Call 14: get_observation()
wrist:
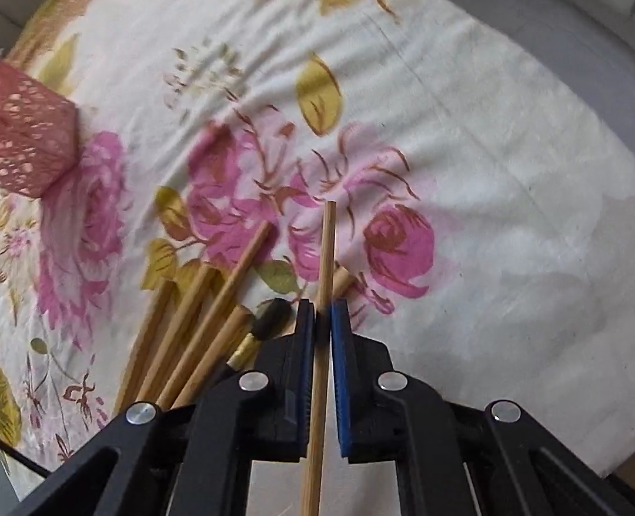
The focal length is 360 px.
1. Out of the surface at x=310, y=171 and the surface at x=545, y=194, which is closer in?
surface at x=545, y=194
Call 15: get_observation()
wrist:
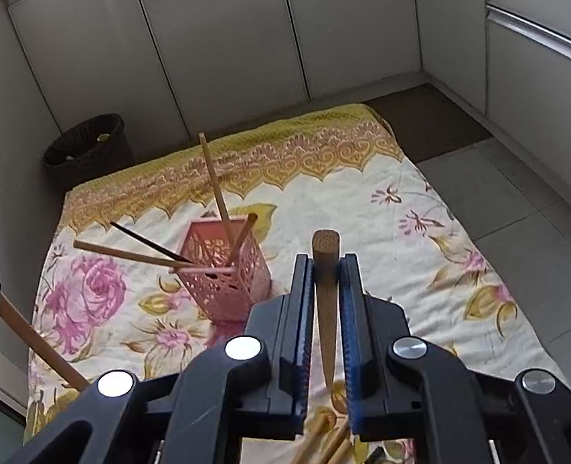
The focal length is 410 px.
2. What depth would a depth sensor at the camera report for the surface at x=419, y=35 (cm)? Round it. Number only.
117
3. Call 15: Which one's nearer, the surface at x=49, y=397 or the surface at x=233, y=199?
surface at x=49, y=397
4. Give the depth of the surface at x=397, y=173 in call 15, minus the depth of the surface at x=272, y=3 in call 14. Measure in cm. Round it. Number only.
38
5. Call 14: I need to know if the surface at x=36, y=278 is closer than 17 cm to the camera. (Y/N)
N
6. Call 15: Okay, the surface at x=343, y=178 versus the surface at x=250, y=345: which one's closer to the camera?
surface at x=250, y=345
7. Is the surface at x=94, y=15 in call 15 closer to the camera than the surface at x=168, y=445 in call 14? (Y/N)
N
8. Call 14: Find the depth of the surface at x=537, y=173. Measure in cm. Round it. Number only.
13
